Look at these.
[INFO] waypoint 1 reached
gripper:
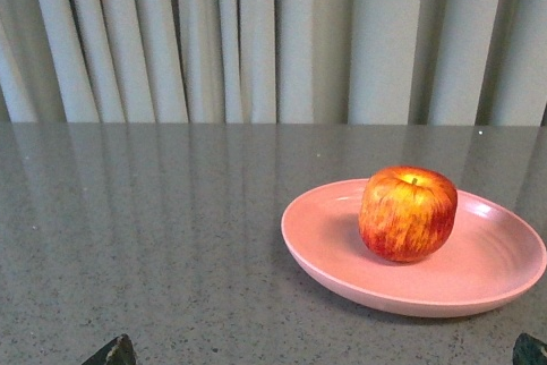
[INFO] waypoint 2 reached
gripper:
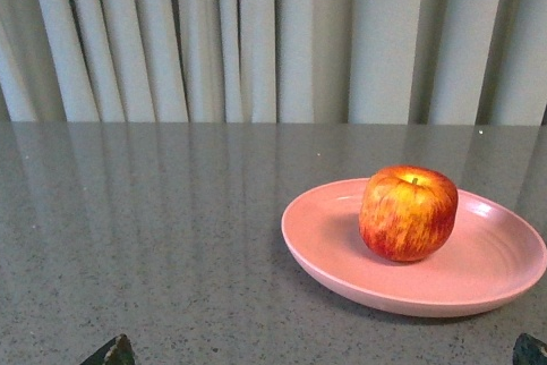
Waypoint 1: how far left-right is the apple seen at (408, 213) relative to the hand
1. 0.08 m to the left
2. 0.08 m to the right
2
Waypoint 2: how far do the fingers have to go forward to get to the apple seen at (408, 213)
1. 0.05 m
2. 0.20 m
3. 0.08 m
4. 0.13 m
2
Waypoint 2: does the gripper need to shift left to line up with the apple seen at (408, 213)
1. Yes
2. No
2
